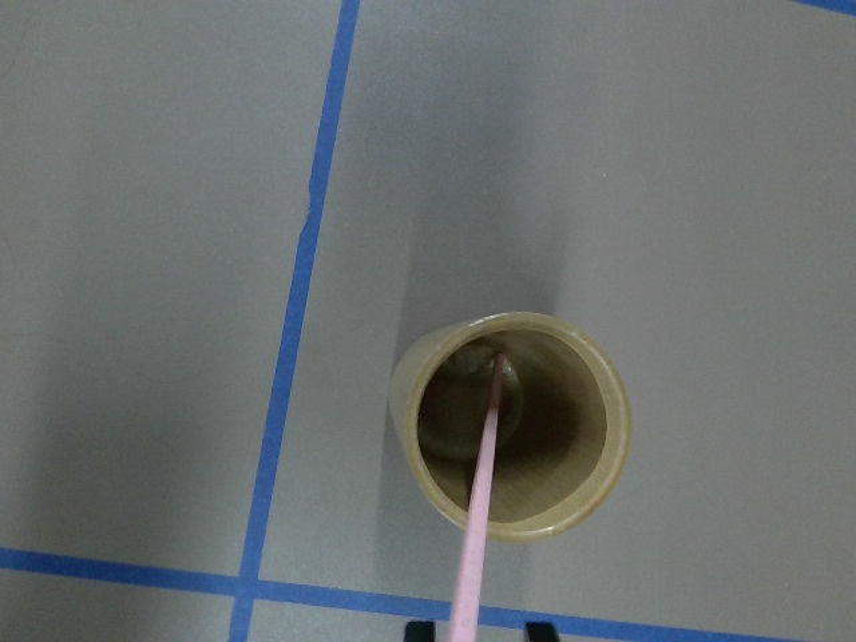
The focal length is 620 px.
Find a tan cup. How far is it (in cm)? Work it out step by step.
Location: (617, 415)
Edge pixels: (485, 317), (544, 536)
Apparent size = √((544 − 485)² + (536 − 317)²) = 227 px
Real size ≈ 7.9 cm
Depth = focal length × real size / apparent size = 620 × 7.9 / 227 = 21.6 cm
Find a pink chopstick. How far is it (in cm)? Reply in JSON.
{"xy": [484, 468], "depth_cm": 23.4}
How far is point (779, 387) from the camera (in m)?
0.370
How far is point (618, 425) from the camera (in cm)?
22.5
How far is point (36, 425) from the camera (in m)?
0.320
